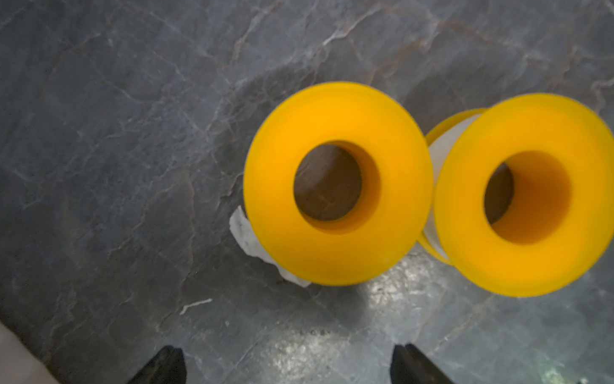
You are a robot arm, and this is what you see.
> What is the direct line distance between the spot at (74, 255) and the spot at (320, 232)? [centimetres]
About 10.0cm apart.
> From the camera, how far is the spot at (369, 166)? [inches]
Somewhere near 3.7in.
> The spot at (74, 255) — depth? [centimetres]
Looks like 10.8cm.
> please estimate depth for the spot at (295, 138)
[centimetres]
I'd estimate 8.5cm.
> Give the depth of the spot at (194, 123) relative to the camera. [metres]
0.106m or so.
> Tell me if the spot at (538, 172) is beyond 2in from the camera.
Yes
